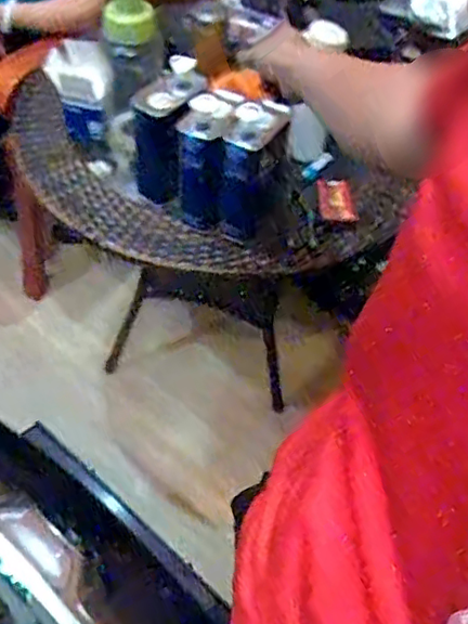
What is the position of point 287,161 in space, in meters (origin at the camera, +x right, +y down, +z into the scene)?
(0.093, -0.261, 1.157)

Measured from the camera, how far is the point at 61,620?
732 mm

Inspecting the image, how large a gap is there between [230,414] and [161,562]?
954 mm

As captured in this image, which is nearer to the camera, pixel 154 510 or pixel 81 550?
pixel 81 550

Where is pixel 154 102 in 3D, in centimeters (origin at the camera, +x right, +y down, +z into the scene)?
(-12.4, -32.5, 102.2)

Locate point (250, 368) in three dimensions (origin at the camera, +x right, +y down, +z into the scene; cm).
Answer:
(4.6, 15.8, 184.1)

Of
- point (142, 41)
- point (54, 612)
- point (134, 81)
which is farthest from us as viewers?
point (134, 81)

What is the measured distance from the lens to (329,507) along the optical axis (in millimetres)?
372

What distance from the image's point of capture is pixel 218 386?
1819 mm

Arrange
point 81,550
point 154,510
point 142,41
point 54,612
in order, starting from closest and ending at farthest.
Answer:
point 54,612, point 81,550, point 142,41, point 154,510

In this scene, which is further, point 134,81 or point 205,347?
point 205,347

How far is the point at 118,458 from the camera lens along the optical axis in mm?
1730

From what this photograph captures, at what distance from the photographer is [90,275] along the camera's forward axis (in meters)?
1.985

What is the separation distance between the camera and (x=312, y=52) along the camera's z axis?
1.091 meters

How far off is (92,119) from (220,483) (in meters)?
1.013

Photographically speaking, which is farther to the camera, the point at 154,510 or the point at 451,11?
the point at 154,510

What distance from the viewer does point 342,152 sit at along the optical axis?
47.13 inches

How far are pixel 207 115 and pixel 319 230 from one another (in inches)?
14.80

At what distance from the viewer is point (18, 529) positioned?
0.828m

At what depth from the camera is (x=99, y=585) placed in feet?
2.609

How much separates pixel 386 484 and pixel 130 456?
1.473m

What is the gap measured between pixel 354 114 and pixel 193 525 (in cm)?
109.0

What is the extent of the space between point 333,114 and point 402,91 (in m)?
0.150
